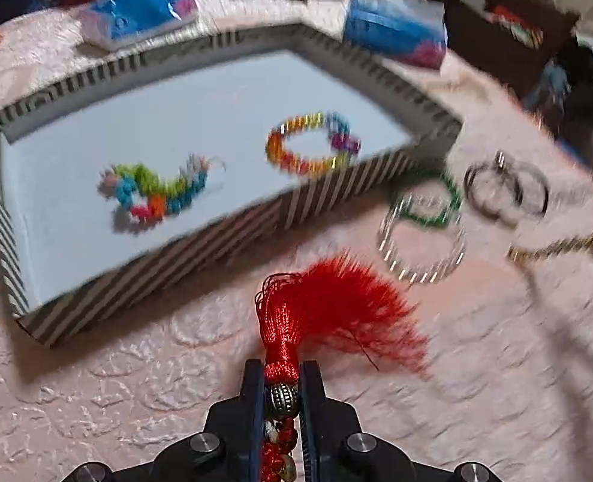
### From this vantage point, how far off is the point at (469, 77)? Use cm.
42.7 centimeters.

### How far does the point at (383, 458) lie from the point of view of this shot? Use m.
0.070 meters.

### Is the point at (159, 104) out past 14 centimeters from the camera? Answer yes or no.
Yes.

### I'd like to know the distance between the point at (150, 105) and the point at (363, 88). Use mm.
197 millimeters.

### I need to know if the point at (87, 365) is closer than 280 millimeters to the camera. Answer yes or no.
Yes.

